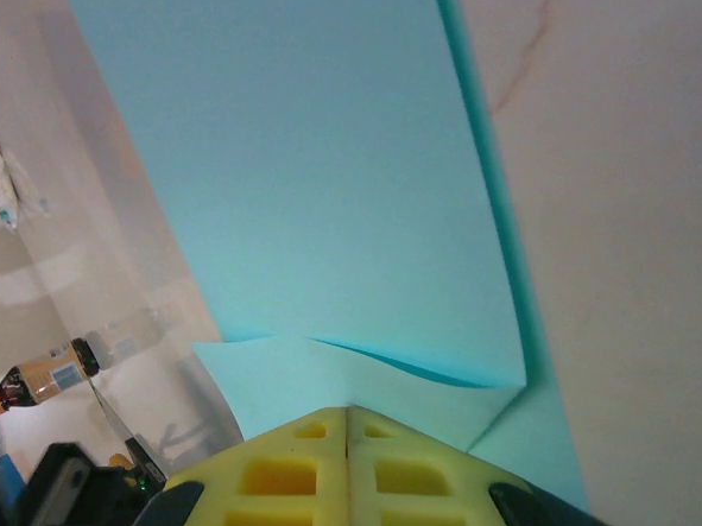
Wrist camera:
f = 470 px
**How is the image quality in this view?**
The view is fairly soft and a little grainy, but the main shapes are clear.

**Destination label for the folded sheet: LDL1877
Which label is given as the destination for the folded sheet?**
LDL1877

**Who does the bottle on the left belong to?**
I can't tell from the photo.

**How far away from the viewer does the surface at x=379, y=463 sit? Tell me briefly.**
7.0 centimetres, roughly.

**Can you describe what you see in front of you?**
A large light blue folded sheet lies on a pale surface, just ahead of your yellow gripper fingers. On the left there is a dark-capped bottle with a tan label, along with some black items near the lower corner. A faint reddish mark shows on the surface at the upper right.

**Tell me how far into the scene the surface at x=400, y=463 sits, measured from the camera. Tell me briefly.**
7.2 centimetres.

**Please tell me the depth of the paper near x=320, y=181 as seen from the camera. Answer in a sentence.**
Its depth is about 7.0 centimetres.

